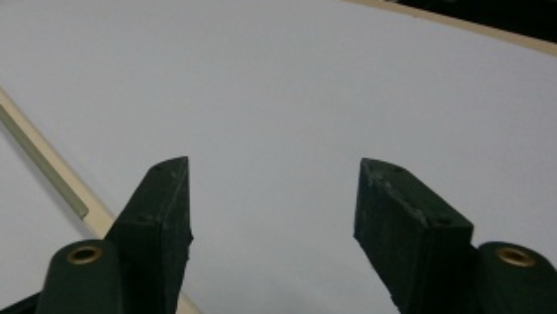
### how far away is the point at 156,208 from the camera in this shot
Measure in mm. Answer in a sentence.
From where the picture was taken, the point at 156,208 is about 74 millimetres away.

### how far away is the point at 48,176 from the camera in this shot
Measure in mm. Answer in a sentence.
From where the picture was taken, the point at 48,176 is about 211 millimetres away.

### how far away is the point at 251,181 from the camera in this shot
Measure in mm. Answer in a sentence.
From where the picture was taken, the point at 251,181 is about 226 millimetres away.

